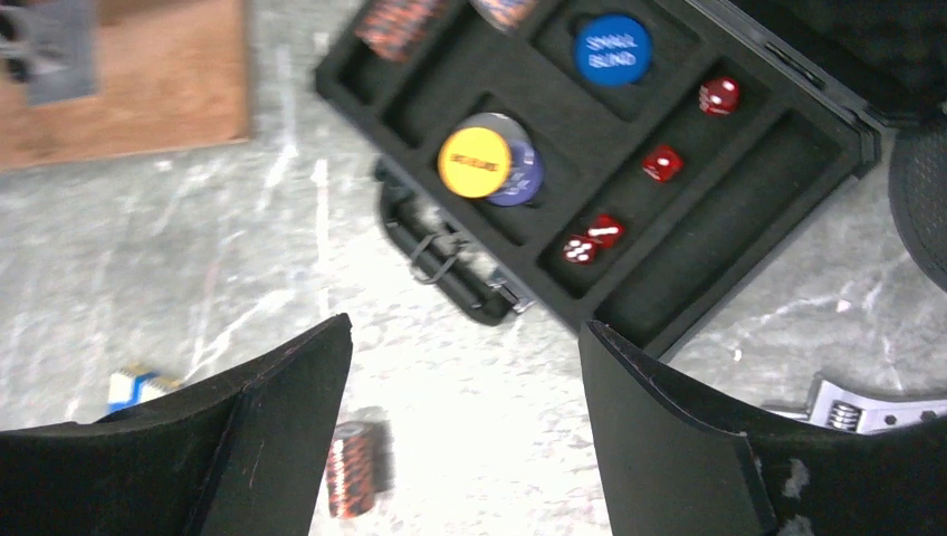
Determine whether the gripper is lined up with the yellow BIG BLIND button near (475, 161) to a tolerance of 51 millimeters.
no
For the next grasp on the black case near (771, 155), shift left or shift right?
right
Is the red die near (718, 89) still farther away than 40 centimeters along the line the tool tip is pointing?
no
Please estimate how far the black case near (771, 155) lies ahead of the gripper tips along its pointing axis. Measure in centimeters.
17.2 centimeters
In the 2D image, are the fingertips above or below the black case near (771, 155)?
below
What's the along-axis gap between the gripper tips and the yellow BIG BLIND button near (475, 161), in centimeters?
18.9 centimeters
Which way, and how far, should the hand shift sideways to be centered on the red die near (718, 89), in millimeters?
right 152 millimeters
